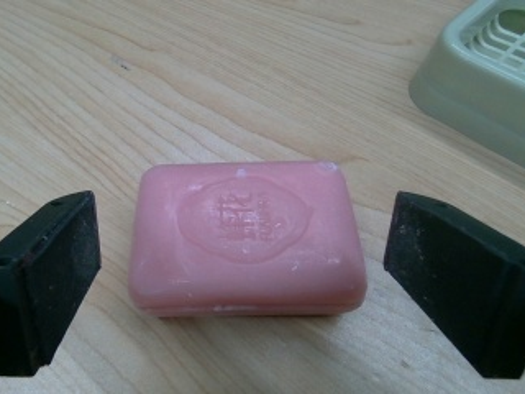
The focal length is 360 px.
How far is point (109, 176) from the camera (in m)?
0.166
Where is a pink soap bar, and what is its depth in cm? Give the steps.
Location: (245, 250)
Endpoints: (133, 239), (357, 237)
Size in the image = sqrt((357 - 133)^2 + (239 - 237)^2) = 224 px
Physical size: about 7.4 cm
Depth = focal length * physical size / size in the image = 360 * 7.4 / 224 = 11.9 cm
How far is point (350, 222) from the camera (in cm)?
11.9
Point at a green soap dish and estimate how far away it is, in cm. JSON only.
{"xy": [484, 86], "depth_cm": 14.9}
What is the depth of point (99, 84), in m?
0.199
